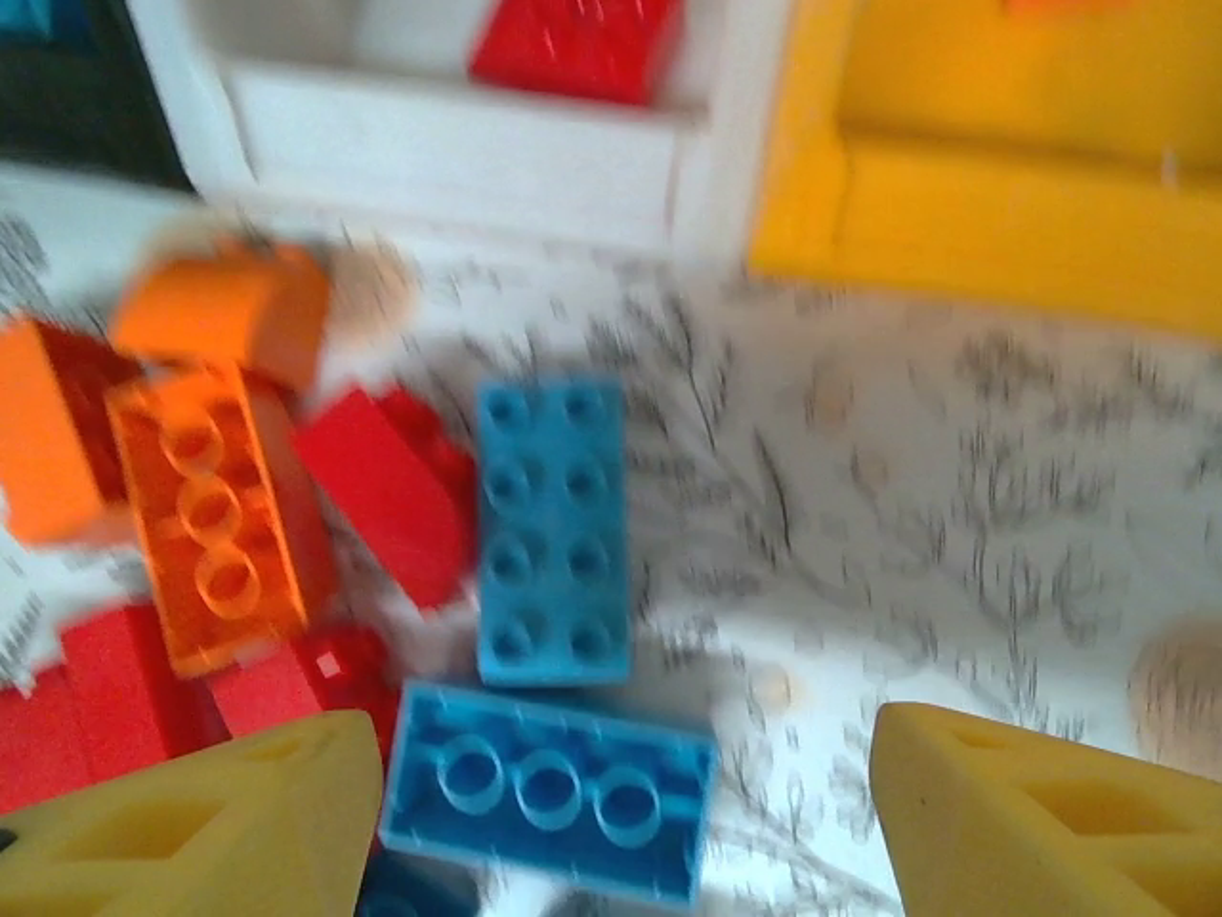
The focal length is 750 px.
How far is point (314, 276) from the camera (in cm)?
18.0
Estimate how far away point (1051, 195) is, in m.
0.133
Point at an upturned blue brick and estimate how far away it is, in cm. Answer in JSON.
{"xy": [552, 788], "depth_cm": 15.0}
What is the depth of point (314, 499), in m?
0.175
